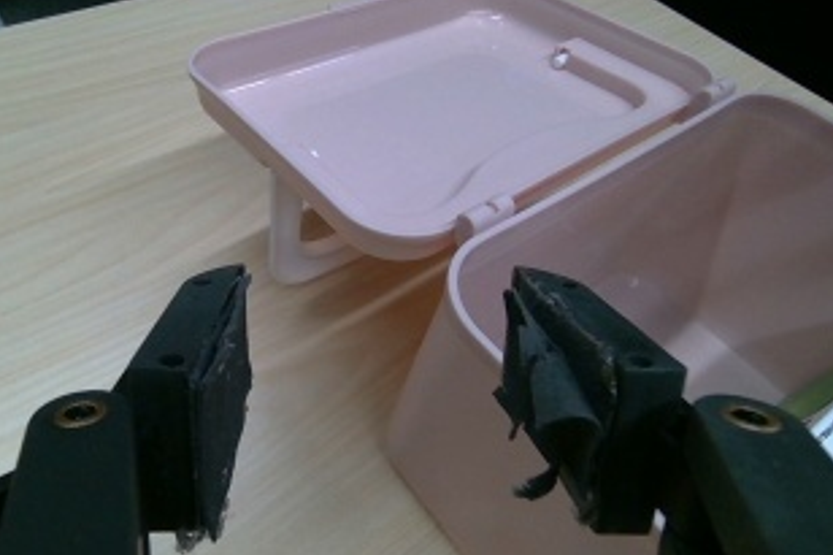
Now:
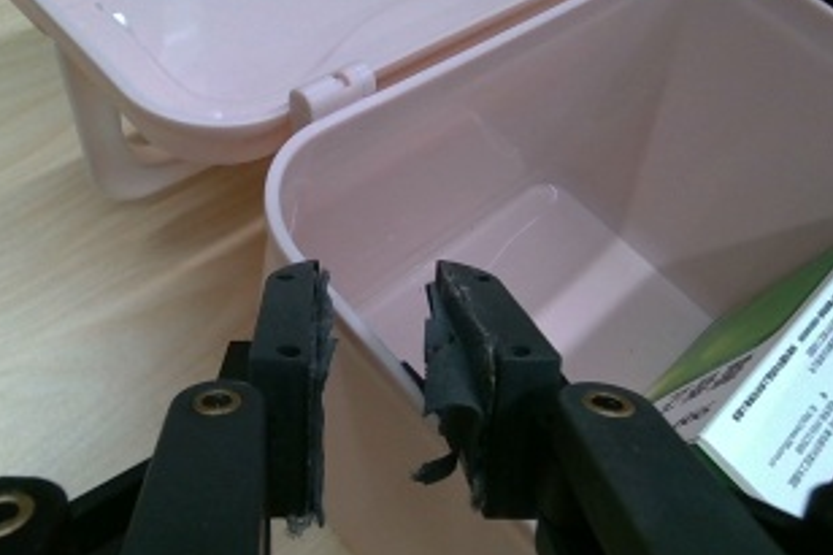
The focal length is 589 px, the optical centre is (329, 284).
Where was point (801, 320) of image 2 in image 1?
out of view
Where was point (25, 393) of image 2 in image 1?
hidden
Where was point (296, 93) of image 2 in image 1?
[462, 216]
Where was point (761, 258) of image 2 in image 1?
[826, 342]
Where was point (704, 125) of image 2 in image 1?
[767, 228]
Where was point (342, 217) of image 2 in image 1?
[478, 298]
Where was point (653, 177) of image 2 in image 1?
[723, 268]
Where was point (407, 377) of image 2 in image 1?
on the gripper
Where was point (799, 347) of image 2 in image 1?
out of view
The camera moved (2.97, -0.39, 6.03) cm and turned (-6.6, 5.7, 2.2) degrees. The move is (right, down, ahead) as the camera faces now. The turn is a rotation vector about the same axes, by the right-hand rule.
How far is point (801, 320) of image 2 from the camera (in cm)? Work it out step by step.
In image 1: out of view, so can't triangulate
Depth by eye ≈ 16.8 cm
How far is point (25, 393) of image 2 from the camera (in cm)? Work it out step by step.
In image 1: hidden, so can't triangulate
Depth by eye ≈ 21.1 cm
